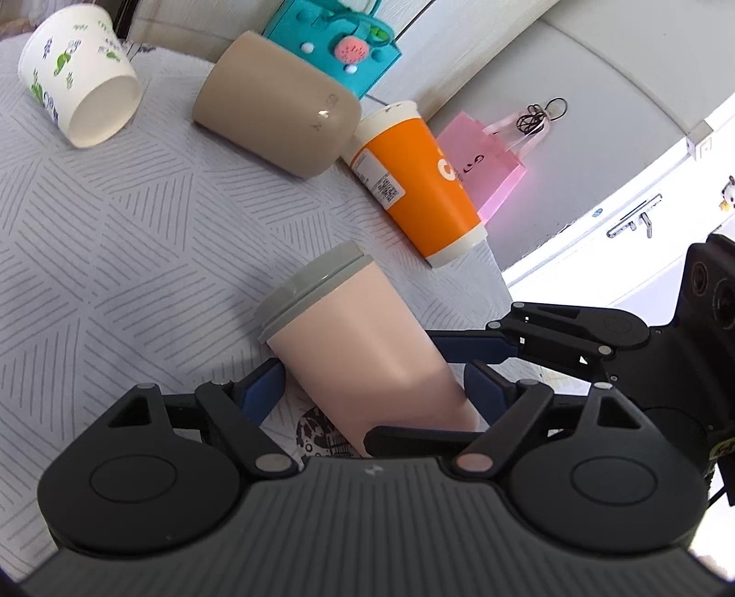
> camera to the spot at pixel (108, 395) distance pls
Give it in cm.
10.0 cm
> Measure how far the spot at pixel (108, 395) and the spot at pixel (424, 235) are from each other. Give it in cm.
24.8 cm
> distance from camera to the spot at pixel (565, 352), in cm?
14.9 cm
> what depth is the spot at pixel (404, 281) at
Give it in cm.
27.0 cm
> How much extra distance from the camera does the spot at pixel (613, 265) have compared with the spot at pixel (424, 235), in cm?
74.6 cm
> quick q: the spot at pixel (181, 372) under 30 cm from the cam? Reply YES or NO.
YES
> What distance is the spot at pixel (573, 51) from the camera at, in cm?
75.4 cm
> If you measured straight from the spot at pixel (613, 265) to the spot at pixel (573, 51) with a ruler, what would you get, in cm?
76.1 cm
